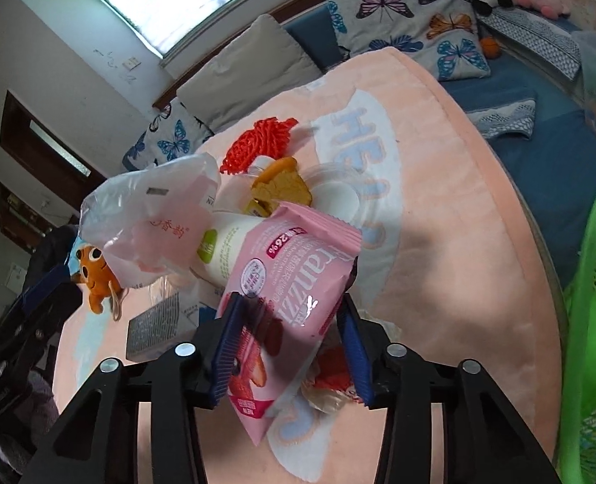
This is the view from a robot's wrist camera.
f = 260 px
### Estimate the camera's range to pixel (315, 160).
The depth is 278 millimeters.

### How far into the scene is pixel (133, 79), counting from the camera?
It's about 1242 millimeters away.

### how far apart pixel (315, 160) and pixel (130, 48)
Estimated: 2028 millimeters.

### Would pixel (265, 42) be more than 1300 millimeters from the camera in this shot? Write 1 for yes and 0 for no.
0

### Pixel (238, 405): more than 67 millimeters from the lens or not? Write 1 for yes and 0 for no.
1

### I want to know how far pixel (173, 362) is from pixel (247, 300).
56 millimeters or so.

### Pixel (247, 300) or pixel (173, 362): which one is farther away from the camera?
Farther: pixel (247, 300)

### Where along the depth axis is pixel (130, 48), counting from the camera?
It's 1209 millimeters away.

